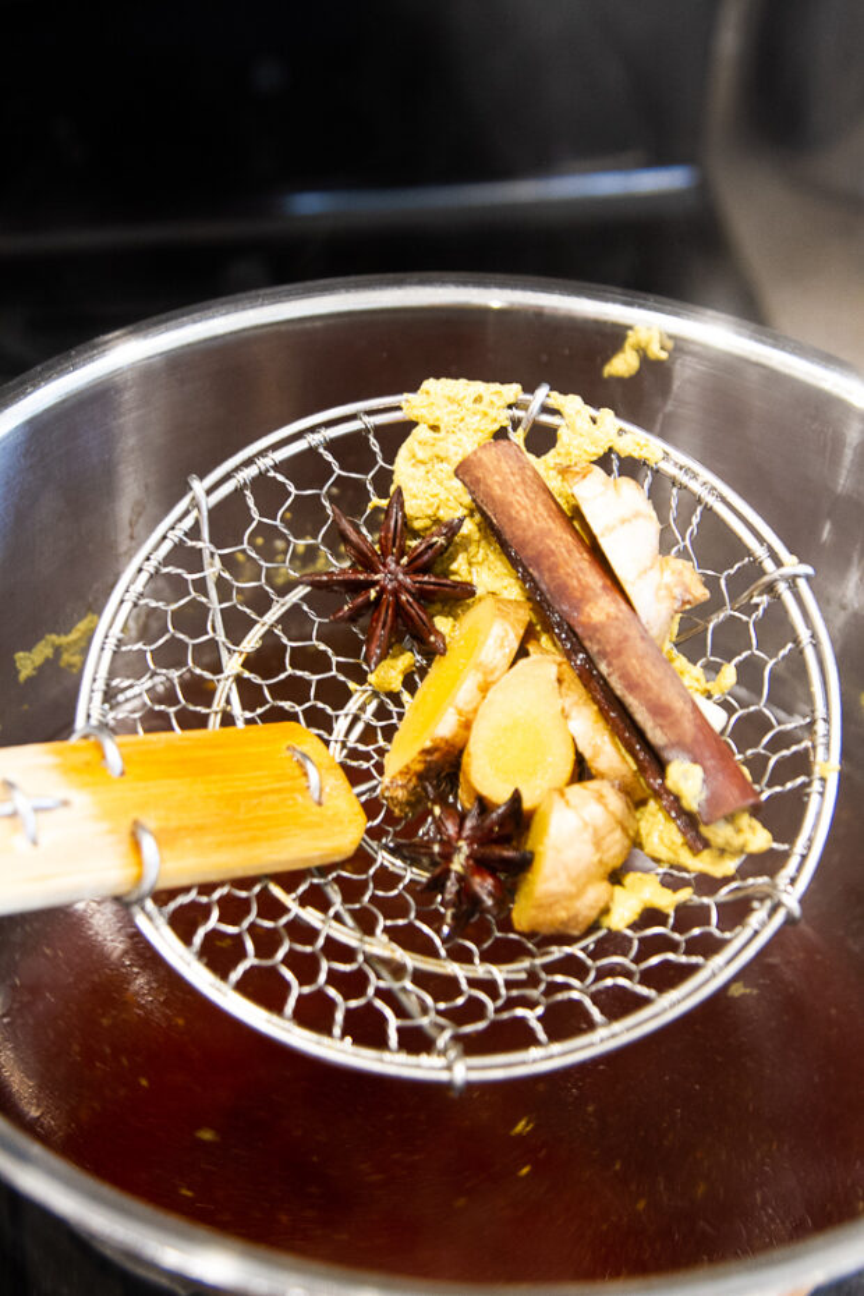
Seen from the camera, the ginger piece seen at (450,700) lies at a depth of 28.4cm.
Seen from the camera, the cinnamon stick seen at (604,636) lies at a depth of 28.3cm.
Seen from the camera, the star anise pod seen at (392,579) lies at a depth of 30.2cm.
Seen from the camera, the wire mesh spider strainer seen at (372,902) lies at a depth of 29.6cm.
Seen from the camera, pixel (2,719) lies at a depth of 30.9cm.
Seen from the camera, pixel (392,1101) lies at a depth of 28.2cm.
